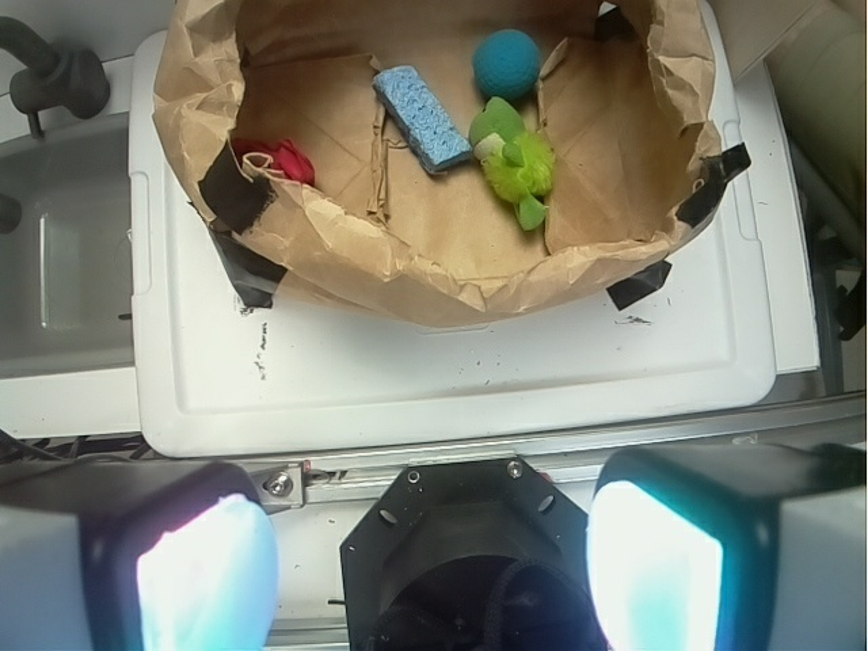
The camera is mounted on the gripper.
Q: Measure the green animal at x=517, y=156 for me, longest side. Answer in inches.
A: 2.4 in
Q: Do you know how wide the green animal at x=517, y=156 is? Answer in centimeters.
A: 3.9 cm
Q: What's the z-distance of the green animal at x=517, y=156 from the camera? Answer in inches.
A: 9.7 in
